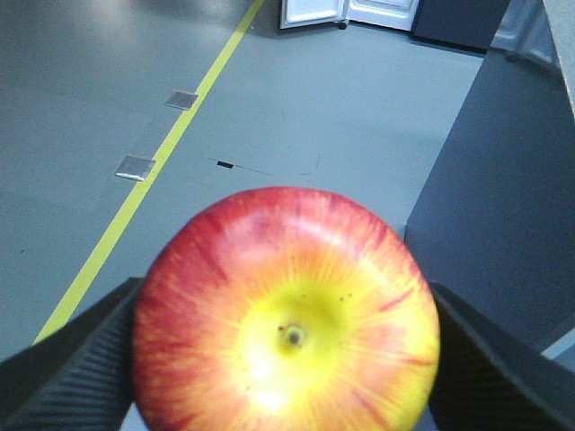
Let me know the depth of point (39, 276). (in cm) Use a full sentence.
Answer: From where the picture was taken, point (39, 276) is about 142.3 cm away.
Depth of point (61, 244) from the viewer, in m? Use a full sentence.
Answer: The z-distance from the camera to point (61, 244) is 1.502 m.
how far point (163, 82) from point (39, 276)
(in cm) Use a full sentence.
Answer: The 3D distance between point (163, 82) and point (39, 276) comes to 107.2 cm.
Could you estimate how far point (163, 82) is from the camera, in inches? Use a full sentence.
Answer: Point (163, 82) is at a depth of 82.7 in.
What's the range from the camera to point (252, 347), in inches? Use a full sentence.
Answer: Point (252, 347) has a depth from the camera of 3.7 in.
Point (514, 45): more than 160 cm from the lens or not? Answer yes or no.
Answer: no
